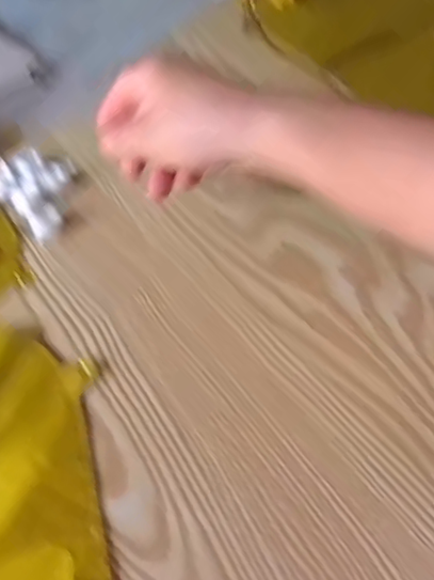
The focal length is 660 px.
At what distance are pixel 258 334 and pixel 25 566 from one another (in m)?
0.173

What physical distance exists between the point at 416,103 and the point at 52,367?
37.7 cm

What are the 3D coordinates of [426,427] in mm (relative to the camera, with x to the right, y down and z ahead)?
(111, 73, 351)

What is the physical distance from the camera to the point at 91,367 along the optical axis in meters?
0.393

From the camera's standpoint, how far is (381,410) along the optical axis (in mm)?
360

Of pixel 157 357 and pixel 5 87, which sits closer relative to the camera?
pixel 157 357

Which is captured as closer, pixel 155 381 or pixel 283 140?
pixel 283 140

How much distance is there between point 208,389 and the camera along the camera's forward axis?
14.94 inches

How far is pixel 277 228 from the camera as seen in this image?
0.440m

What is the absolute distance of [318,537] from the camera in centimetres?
32.7

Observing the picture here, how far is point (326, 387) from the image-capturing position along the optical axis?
0.372m

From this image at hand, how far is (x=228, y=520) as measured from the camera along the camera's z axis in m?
0.336

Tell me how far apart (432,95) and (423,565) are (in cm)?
38.6

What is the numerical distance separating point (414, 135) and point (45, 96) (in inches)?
13.43

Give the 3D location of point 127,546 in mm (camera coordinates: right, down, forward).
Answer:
(-44, 126, 334)

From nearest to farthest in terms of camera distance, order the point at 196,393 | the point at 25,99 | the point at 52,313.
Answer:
the point at 196,393 → the point at 52,313 → the point at 25,99

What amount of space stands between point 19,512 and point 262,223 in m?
0.229

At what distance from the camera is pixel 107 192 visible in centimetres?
47.7

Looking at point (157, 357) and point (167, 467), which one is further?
point (157, 357)

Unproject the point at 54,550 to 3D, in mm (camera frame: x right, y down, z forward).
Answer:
(-80, 129, 336)

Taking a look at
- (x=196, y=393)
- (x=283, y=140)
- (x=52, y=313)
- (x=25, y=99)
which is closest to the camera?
(x=283, y=140)

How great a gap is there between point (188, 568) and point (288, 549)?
0.049 meters

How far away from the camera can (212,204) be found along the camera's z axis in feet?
1.508
